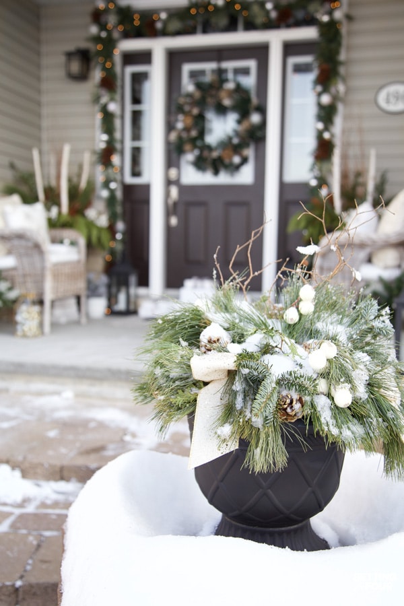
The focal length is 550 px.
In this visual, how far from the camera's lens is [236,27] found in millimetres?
4621

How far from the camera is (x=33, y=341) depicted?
3393 mm

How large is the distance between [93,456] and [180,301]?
1.03m

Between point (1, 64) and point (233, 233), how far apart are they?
7.85ft

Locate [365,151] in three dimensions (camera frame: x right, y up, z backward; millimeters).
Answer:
(1323, 1225, -4461)

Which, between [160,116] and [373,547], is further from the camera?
[160,116]

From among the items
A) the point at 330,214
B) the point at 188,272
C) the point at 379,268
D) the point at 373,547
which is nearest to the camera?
the point at 373,547

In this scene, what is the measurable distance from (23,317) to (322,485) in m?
2.93

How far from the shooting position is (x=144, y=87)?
16.3 feet

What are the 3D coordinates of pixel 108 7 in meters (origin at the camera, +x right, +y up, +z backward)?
(-0.80, 2.53, -4.73)

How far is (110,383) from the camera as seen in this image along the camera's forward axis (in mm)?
2738

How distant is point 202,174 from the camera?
4.90 m

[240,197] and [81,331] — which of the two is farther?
[240,197]

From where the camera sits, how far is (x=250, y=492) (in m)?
0.91

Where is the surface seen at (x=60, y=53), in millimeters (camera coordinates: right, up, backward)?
(-1291, 2284, -5062)

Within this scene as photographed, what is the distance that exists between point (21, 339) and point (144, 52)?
9.35ft

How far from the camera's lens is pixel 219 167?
482 cm

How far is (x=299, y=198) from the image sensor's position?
473cm

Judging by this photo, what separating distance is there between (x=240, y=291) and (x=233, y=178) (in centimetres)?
120

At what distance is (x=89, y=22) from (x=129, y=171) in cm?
134

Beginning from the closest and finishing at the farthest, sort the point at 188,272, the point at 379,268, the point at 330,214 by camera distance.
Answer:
the point at 379,268, the point at 330,214, the point at 188,272

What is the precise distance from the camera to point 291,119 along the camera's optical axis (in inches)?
184

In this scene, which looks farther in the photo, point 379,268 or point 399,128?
point 399,128
